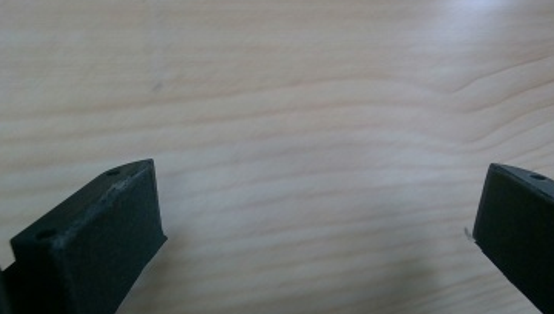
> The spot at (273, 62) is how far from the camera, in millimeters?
About 145 millimeters from the camera.
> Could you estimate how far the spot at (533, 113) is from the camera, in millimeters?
Roughly 140 millimeters.
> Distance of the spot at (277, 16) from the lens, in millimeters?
Estimated at 160 millimeters.
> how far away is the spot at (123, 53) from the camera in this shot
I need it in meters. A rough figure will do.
It's 0.14 meters away.
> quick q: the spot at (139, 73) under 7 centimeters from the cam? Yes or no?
No.
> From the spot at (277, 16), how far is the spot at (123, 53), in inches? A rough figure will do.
It comes to 3 inches.
